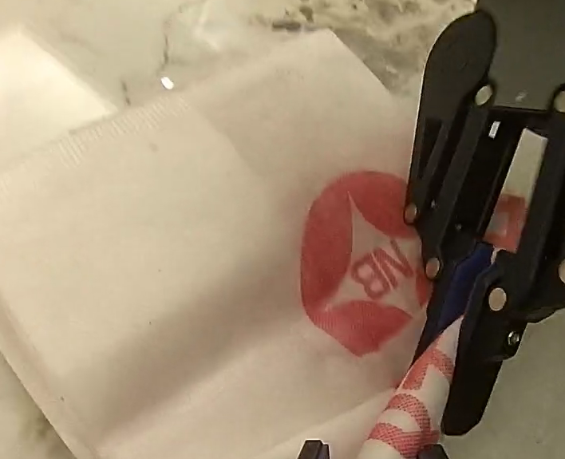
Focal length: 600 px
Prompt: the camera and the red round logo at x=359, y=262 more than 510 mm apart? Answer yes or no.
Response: No

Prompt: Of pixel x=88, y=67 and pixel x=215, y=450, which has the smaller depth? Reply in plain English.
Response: Closer: pixel x=215, y=450

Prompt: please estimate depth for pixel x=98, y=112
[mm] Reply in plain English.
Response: Approximately 220 mm.

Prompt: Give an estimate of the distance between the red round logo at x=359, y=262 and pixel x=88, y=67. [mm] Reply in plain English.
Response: Looks like 135 mm.

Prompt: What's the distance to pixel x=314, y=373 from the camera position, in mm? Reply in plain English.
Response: About 191 mm.

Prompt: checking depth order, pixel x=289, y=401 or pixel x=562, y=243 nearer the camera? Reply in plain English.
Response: Pretty sure it's pixel x=562, y=243.

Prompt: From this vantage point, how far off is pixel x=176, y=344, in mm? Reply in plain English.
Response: It's 179 mm away.

